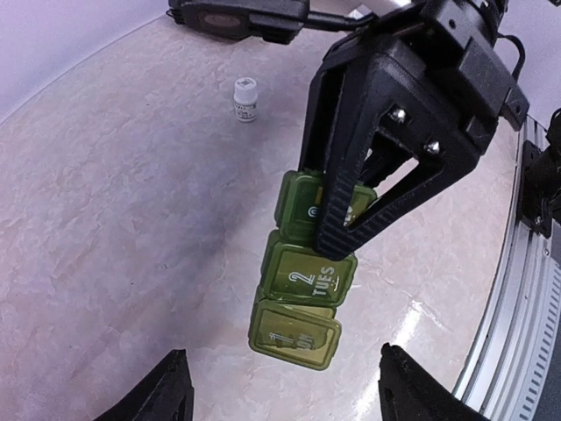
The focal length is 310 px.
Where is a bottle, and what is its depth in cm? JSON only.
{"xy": [245, 98], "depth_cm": 34.4}
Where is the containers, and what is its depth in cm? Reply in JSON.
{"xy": [303, 289], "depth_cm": 13.4}
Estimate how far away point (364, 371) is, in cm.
24.3
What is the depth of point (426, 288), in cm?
28.6
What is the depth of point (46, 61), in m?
0.390
